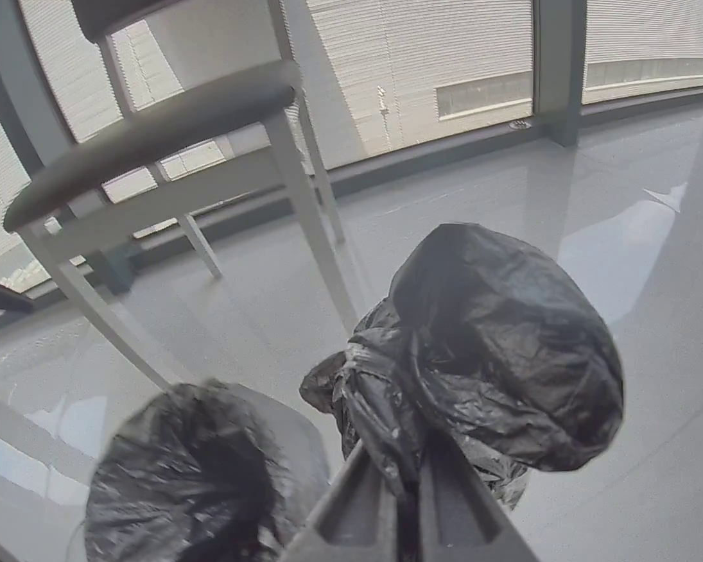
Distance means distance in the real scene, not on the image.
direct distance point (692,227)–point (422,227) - 0.684 m.
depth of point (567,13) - 0.620 m.
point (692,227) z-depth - 0.532 m.
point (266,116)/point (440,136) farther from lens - Point (440,136).
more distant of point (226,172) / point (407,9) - Point (407,9).
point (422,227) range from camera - 0.799 m.
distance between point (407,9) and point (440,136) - 0.405 m.
